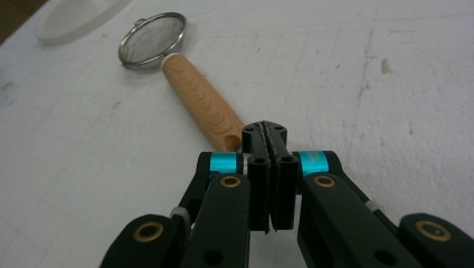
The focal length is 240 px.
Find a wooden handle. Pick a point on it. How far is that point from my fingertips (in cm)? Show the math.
Where the fingertips would meet: at (256, 147), depth ~ 11.2 cm
Wooden handle: at (219, 123), depth ~ 13.5 cm
Ahead = object depth - fingertip depth = 13.5 - 11.2 = 2.3 cm
Right of the fingertips ~ -1.8 cm
Down from the fingertips ~ -1.2 cm
Total distance = sqrt(ahead**2 + right**2 + down**2) = sqrt(2.3**2 + (-1.8)**2 + (-1.2)**2) = 3.2 cm
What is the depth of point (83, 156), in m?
0.186
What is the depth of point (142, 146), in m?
0.168
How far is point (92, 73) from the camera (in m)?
0.255
